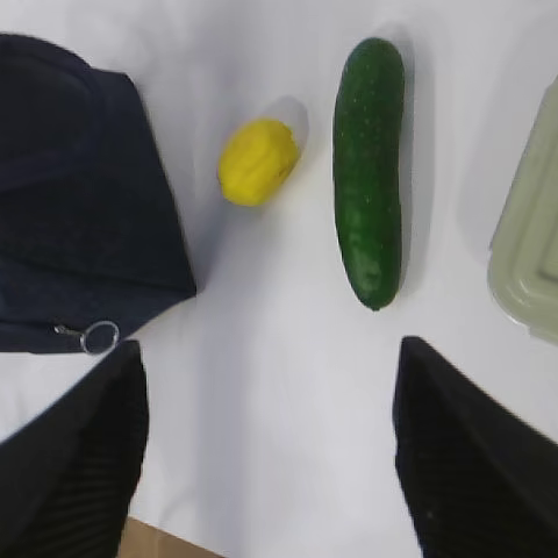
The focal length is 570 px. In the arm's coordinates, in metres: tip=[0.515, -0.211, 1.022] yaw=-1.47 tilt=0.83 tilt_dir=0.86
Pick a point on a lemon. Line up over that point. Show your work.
Lemon: at (259, 161)
Where the gripper would land: (526, 349)
Gap right in the image ≈ -0.153 m
Gap up in the image ≈ 0.128 m
Image right, in the arm's axes = (cos(yaw), sin(yaw)) = (cos(-1.47), sin(-1.47)) = (0.101, -0.995)
Image up, in the arm's axes = (-sin(yaw), cos(yaw)) = (0.995, 0.101)
Move = gap right × image right + gap up × image up = -0.153 × (0.101, -0.995) + 0.128 × (0.995, 0.101) = (0.112, 0.165) m
Target = tip + move = (0.515, -0.211) + (0.112, 0.165) = (0.627, -0.046) m
Distance to move = √(0.112² + 0.165²) = 0.199 m
Lined up before the move (within 0.02 m)? 0.199 ≥ 0.02, so no
